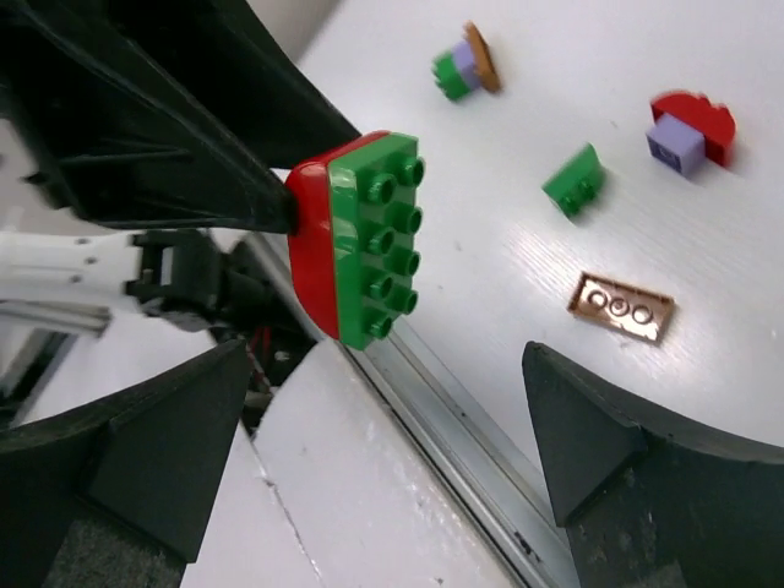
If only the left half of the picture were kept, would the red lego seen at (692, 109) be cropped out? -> Yes
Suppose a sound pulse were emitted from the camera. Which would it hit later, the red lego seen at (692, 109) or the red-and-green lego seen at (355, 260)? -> The red lego
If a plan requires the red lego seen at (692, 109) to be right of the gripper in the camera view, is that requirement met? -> Yes
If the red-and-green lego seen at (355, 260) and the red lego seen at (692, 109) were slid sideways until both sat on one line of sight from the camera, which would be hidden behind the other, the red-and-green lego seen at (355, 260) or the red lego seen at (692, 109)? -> The red lego
